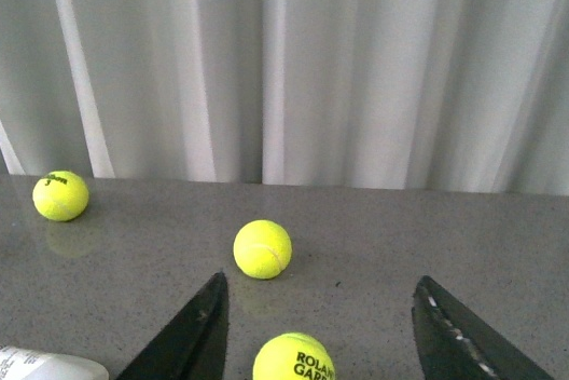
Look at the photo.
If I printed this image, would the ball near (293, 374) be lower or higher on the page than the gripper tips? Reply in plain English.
In the image, the ball near (293, 374) appears lower than the gripper tips.

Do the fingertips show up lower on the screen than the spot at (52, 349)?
No.

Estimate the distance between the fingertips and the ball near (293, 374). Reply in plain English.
The ball near (293, 374) is located 0.258 m from the end effector's fingertips.

